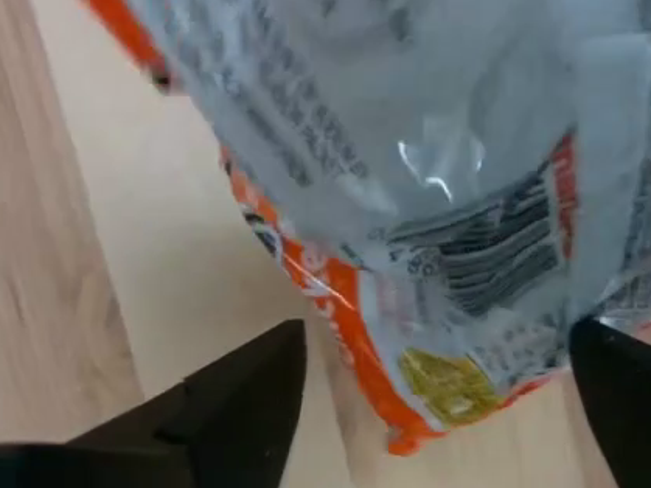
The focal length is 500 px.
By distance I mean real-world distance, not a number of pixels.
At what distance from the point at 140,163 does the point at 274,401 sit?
63 mm

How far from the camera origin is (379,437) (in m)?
0.13

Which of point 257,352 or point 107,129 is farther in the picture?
point 107,129

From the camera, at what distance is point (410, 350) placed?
95 millimetres

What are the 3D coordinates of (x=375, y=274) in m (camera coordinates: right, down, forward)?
(0.009, 0.005, 0.087)

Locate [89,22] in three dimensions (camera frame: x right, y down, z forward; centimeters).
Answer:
(-4.9, -4.7, 11.4)

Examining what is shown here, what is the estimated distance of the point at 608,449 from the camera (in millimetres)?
85

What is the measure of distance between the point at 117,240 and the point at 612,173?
0.342 ft

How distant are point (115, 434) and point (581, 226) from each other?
0.07 metres

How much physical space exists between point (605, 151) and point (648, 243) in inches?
0.84

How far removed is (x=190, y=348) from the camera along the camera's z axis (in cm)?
12.5

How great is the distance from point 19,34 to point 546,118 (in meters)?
0.11

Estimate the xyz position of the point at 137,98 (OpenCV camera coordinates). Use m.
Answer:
(-0.040, -0.032, 0.116)

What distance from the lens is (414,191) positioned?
0.08 meters

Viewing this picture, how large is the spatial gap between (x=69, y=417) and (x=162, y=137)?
72mm

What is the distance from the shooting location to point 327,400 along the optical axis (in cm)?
12.5

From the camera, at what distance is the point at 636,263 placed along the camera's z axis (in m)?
0.08

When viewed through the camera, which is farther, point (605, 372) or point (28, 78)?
point (28, 78)

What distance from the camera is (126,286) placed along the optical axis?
0.405ft

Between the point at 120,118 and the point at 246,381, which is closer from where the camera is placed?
the point at 246,381

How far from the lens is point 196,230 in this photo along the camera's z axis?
120mm
